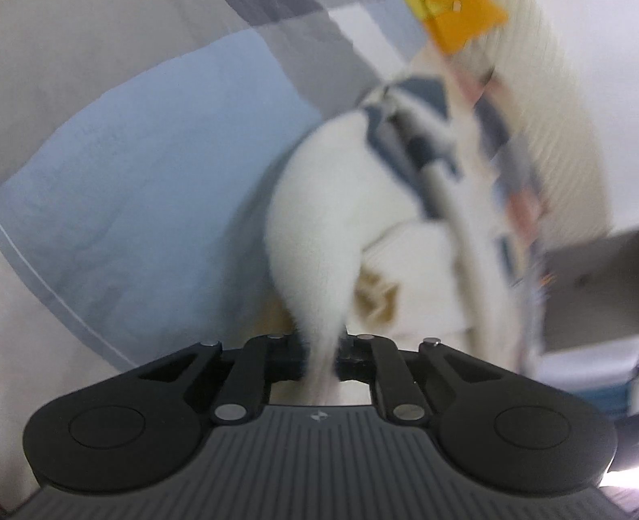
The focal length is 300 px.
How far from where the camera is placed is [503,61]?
2.677 feet

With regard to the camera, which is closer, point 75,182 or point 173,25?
point 75,182

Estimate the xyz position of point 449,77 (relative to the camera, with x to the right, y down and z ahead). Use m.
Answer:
(0.368, -0.513, 0.689)

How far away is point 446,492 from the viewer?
0.122ft

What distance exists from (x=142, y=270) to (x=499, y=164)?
3.308 feet

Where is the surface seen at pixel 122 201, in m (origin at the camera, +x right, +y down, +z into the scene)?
(-0.111, -0.032, 0.143)

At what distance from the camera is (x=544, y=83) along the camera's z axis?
2.614 feet

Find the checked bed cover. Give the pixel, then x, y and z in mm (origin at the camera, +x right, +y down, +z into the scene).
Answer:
(139, 179), at (-106, -47, 152)

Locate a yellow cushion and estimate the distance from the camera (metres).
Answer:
(454,18), 0.689 metres

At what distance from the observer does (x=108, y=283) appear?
133 millimetres

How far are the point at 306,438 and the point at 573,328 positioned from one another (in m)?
1.984

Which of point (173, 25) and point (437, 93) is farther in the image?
point (437, 93)

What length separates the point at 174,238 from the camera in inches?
6.46

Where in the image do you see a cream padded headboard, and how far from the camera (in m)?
[563, 139], 0.910 m

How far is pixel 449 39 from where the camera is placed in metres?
0.746

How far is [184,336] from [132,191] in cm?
8.9

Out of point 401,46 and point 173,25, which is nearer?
point 173,25

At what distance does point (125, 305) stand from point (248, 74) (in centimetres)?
21.0

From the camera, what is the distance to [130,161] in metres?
0.148

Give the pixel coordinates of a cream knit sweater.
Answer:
(321, 223)

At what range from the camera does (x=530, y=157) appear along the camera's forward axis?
993 mm
